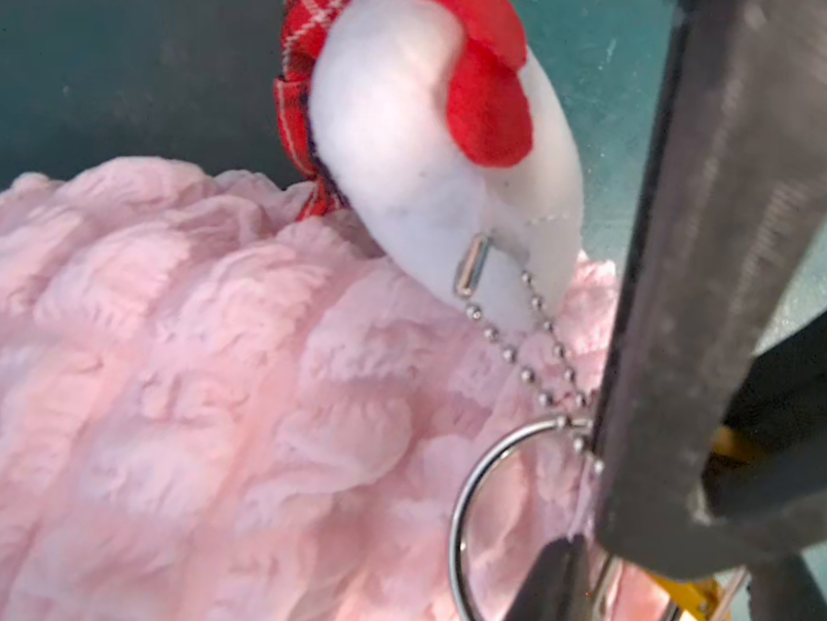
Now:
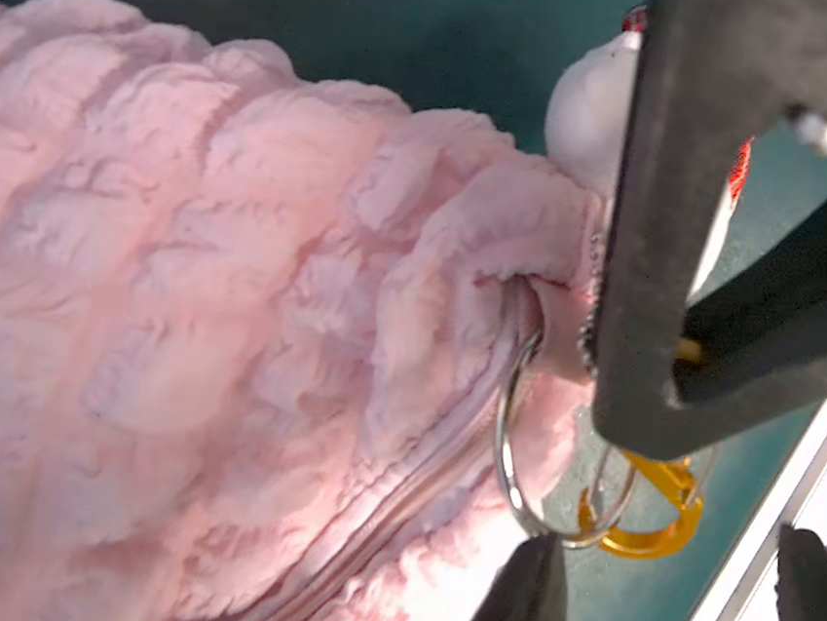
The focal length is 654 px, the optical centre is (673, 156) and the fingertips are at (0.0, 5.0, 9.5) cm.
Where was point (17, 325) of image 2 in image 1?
[102, 594]
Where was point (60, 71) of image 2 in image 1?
[123, 268]
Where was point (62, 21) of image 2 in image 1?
[119, 198]
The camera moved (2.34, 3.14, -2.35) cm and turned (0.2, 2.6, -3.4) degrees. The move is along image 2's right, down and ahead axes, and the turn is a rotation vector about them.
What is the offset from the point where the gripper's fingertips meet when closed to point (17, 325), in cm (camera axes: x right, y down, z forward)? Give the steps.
In image 1: (102, 594)
Lens distortion: small
Corrected for the turn = (102, 594) rotated by (-0.2, -2.6, 3.4) degrees = (19, 579)
Parallax in y = 579 - 325 = 254 px
Pixels from centre = 579 - 156 = 423 px
Depth = (focal length * move down - pixels from centre * move ahead) / parallax = (654 * 3.14 - 423 * (-2.35)) / 254 = (2053.56 - (-994.05)) / 254 = 3047.61 / 254 = 12.0 cm
Right of the camera ≈ -12.1 cm
Down from the camera ≈ 2.9 cm
From the fingertips = (right, down, depth) - fingertips = (-12.1, 2.9, 12.0) - (0.0, 5.0, 9.5) = (-12.1, -2.1, 2.5) cm
Between the fingers? no
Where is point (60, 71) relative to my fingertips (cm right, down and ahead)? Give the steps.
In image 1: (123, 268)
Lens distortion: small
Corrected for the turn = (123, 268) rotated by (-0.2, -2.6, 3.4) degrees = (64, 240)
Parallax in y = 240 - 71 = 169 px
Pixels from centre = 240 - 156 = 84 px
Depth = (focal length * move down - pixels from centre * move ahead) / parallax = (654 * 3.14 - 84 * (-2.35)) / 169 = (2053.56 - (-197.4)) / 169 = 2250.96 / 169 = 13.3 cm
Right of the camera = (x - centre x) * depth / focal length = (60 - 673) * 13.3 / 654 = -12.5 cm
Down from the camera = (y - centre y) * depth / focal length = (71 - 156) * 13.3 / 654 = -1.7 cm
From the fingertips = (right, down, depth) - fingertips = (-12.5, -1.7, 13.3) - (0.0, 5.0, 9.5) = (-12.5, -6.7, 3.8) cm
Between the fingers? no
